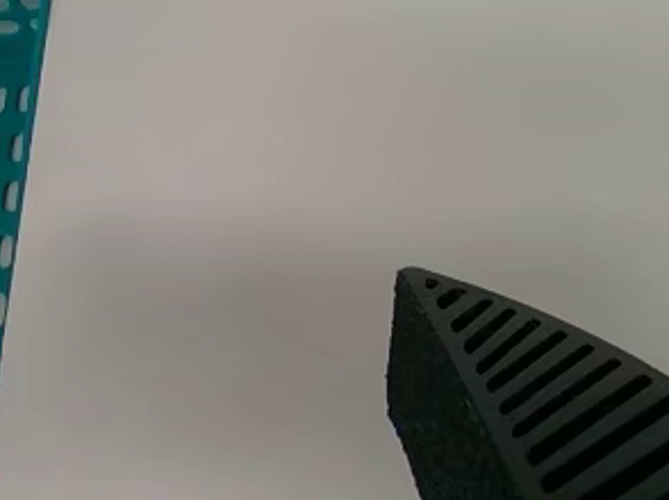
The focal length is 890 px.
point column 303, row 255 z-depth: 0.246 metres
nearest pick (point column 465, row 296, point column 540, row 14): point column 465, row 296
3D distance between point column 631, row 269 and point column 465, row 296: 0.140 metres
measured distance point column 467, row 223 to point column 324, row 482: 0.081 metres
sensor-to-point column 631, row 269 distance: 0.244 metres
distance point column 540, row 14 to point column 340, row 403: 0.134 metres
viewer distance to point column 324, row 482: 0.220 metres
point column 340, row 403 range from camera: 0.229 metres
